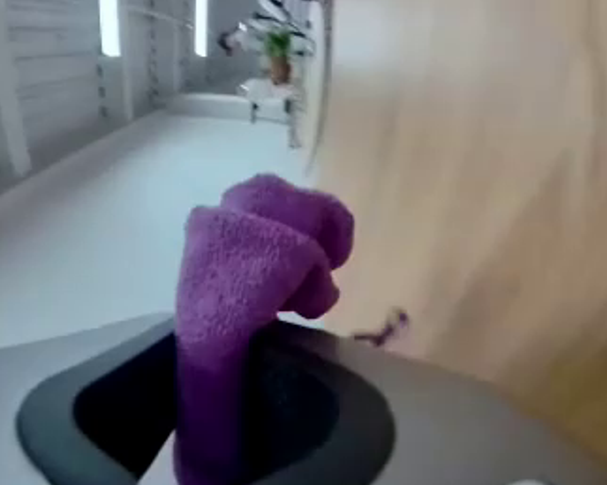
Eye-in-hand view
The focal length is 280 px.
the cloth @ 247,259 depth (centimeters): 8.5
